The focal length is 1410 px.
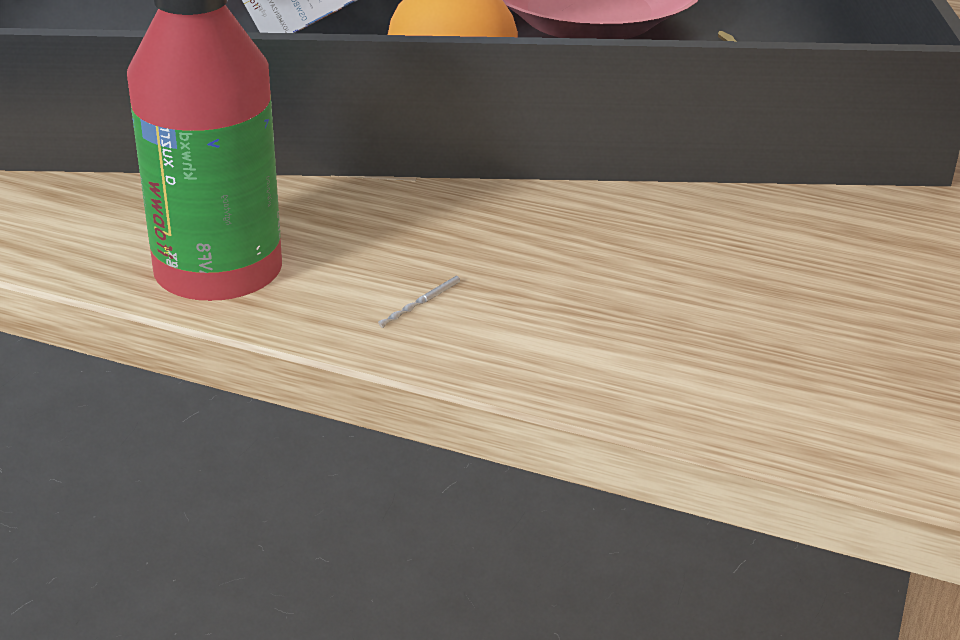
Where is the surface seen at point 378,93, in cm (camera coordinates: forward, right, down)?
(70.3, -5.0, -11.2)

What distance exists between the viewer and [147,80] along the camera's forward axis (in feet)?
1.906

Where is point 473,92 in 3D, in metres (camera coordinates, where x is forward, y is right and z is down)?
(0.702, -0.003, -0.113)

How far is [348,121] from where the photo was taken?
0.711 meters

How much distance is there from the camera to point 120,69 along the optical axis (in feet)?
2.280

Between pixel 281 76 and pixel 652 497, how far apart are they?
0.934ft

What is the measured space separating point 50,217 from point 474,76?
21.8cm

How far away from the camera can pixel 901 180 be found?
732 mm

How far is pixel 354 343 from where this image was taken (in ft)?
1.998

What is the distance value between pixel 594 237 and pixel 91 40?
262mm

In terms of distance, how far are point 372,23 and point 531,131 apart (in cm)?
21.3

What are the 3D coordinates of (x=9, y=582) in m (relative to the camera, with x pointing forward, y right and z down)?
(1.381, -0.459, 0.256)

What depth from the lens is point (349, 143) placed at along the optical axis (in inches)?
28.28

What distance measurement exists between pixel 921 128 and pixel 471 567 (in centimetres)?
81.1

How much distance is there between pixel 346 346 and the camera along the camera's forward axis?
0.607 m

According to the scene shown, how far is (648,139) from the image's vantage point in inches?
28.25

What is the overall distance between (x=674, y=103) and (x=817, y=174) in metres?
0.087

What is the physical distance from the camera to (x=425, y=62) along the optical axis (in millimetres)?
693
